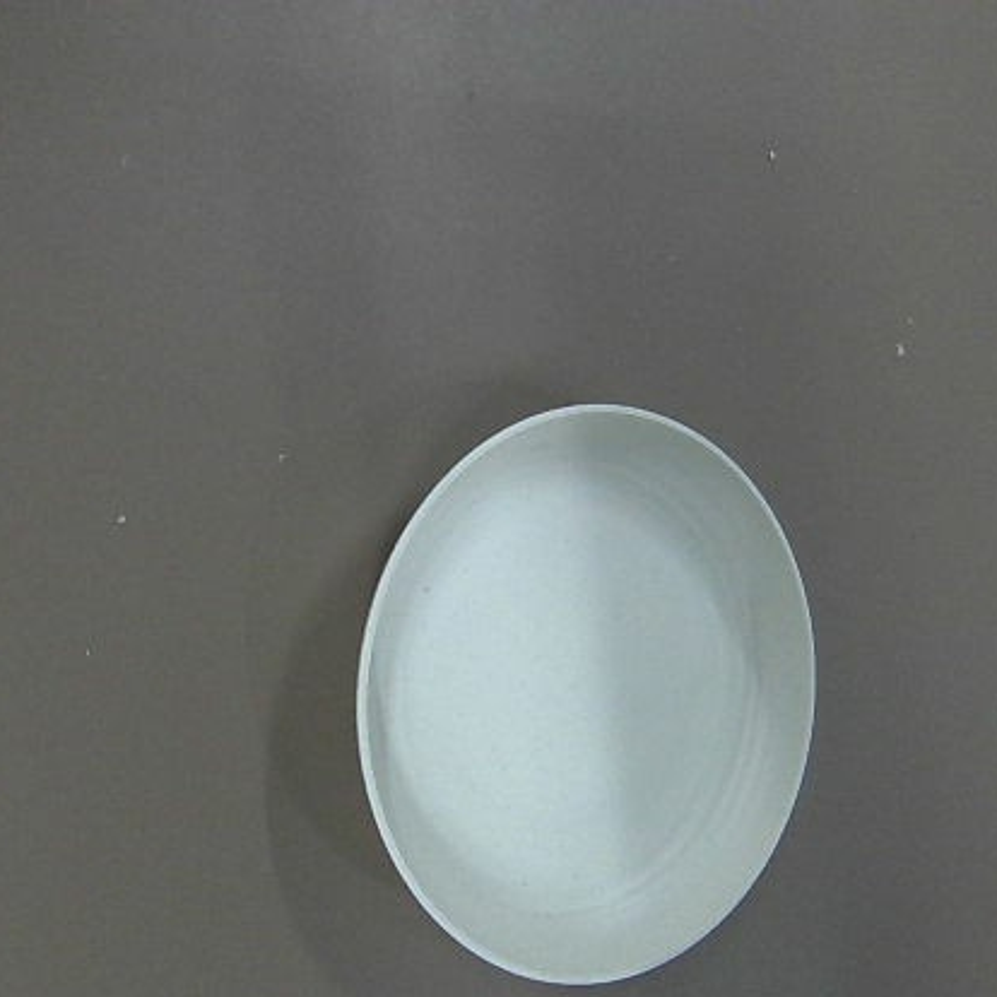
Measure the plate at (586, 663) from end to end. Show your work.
Physical size ≈ 19.5 cm
Opposite edges: (585, 405), (585, 981)
Size in the image = 981 − 405 = 576 px
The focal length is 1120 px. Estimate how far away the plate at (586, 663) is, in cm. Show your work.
Depth = focal length × physical size / size in the image = 1120 × 19.5 / 576 = 37.9 cm
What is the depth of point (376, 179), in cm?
35.2
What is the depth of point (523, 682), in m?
0.376
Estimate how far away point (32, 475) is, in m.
0.302
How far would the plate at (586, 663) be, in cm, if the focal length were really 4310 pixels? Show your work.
Depth = focal length × physical size / size in the image = 4310 × 19.5 / 576 = 145.9 cm
